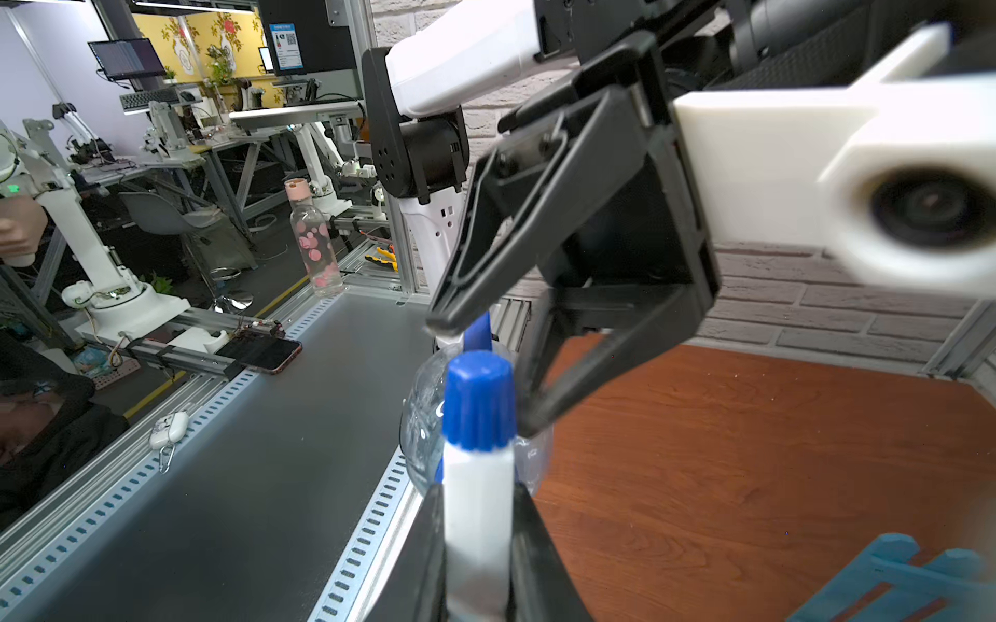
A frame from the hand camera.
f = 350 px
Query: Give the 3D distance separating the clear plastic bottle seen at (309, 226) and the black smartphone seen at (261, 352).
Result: 0.273 meters
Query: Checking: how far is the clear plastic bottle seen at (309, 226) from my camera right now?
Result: 0.788 meters
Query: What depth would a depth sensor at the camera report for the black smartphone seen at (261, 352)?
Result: 0.712 meters
